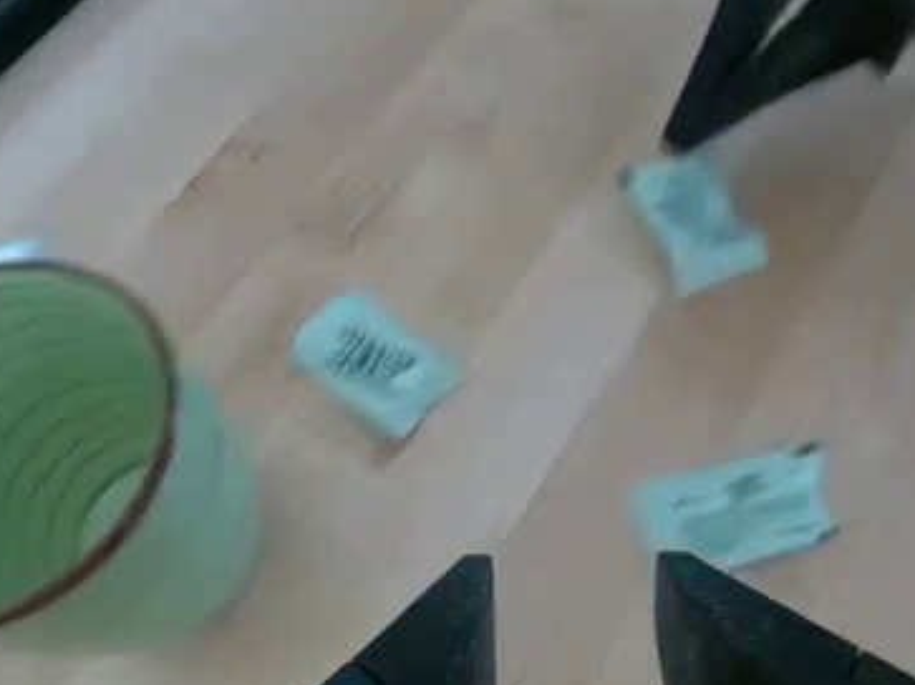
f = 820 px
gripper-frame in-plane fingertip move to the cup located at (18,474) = left: 5.9 in, then down: 1.4 in
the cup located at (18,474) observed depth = 9.3 in
